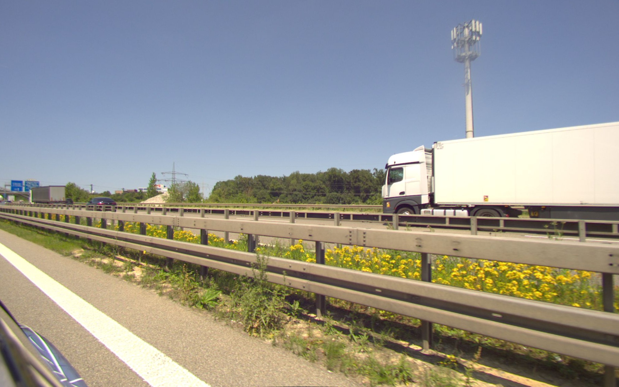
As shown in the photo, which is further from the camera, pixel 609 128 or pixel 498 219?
pixel 609 128

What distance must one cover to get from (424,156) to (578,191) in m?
6.01

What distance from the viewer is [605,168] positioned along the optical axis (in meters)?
11.3

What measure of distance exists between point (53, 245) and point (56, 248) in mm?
885

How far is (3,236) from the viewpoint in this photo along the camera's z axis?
1345 cm

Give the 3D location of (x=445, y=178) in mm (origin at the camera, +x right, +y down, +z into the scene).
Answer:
(6530, -638, 14893)

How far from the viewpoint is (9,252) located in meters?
9.21

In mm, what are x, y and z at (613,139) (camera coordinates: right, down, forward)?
(10683, -1789, 11136)

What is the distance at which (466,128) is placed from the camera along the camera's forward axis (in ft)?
198

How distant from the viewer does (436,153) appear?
49.9 ft

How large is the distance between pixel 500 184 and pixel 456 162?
6.49 ft

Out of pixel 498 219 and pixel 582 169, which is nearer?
pixel 498 219

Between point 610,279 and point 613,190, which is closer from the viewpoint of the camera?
point 610,279

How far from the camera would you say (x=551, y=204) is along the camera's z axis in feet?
40.4

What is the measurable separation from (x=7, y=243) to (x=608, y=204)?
2096 centimetres

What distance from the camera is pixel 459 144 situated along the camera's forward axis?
14.6 metres

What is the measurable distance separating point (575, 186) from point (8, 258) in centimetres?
1842

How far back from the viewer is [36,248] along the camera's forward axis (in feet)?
32.8

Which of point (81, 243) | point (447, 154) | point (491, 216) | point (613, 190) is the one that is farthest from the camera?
point (447, 154)

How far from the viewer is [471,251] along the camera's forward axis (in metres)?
2.68

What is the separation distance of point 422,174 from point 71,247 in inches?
554

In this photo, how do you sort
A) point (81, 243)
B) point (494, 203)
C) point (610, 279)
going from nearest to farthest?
point (610, 279)
point (81, 243)
point (494, 203)

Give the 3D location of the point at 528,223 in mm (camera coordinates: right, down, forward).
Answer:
(3325, 444, 4776)
